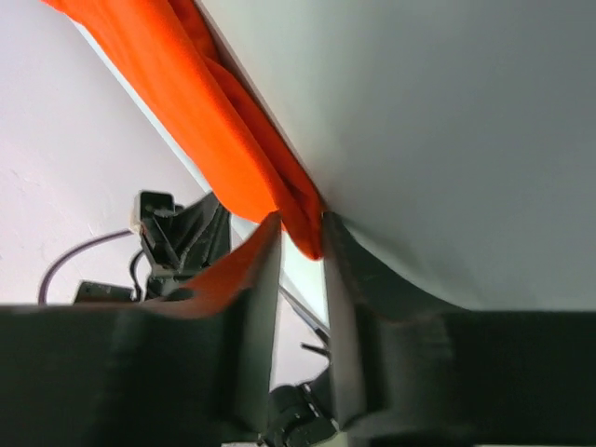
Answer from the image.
- Could you estimate how far the surface at (364, 93) is from the camera? Round it.
- 8 cm
- Could you estimate how far the surface at (312, 407) is from the camera? Round it.
- 51 cm
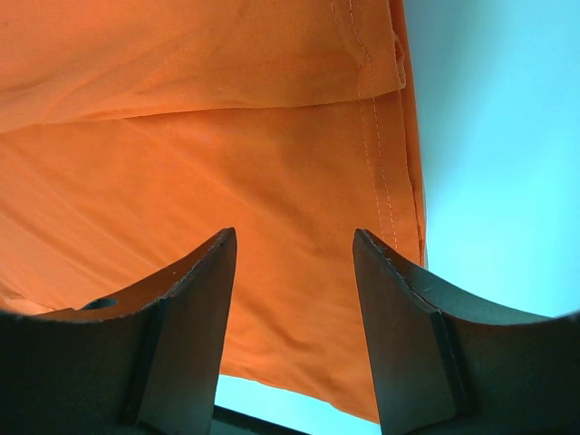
- Could you estimate how far the surface at (400, 118) is from the camera? Round it.
- 14 cm
- Could you estimate how far the surface at (298, 61) is from the camera? Round it.
- 14 cm
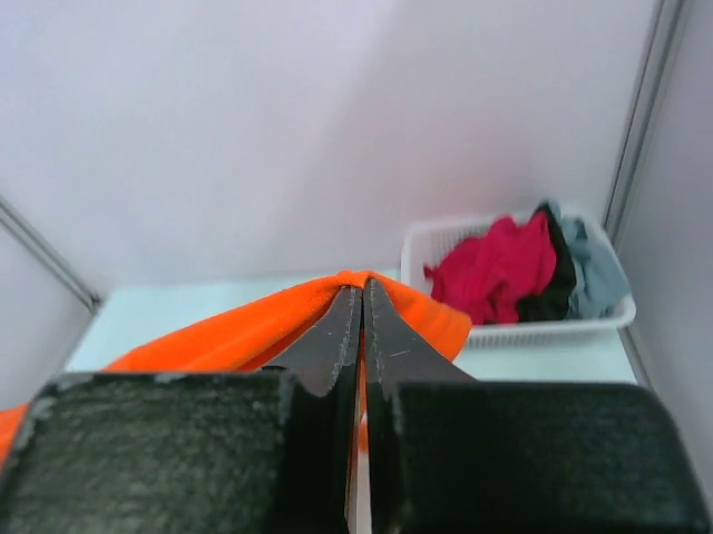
- Could you estimate how far the surface at (413, 72) is from the camera? Round it.
- 64 cm
- Could you estimate how far the surface at (419, 60) is from the camera? Round it.
- 63 cm
